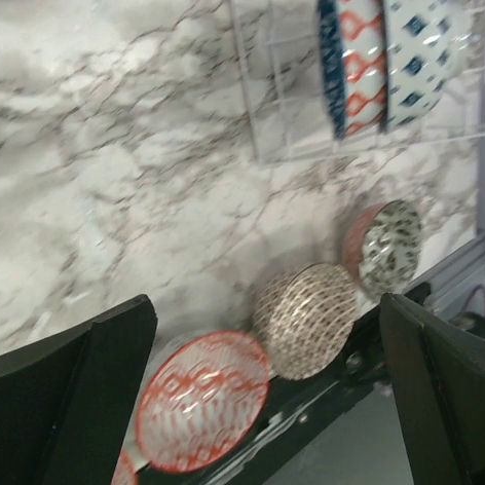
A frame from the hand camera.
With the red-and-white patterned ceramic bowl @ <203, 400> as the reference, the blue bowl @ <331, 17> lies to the right in the picture.
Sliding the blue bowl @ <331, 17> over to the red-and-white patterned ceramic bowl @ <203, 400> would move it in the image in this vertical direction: down.
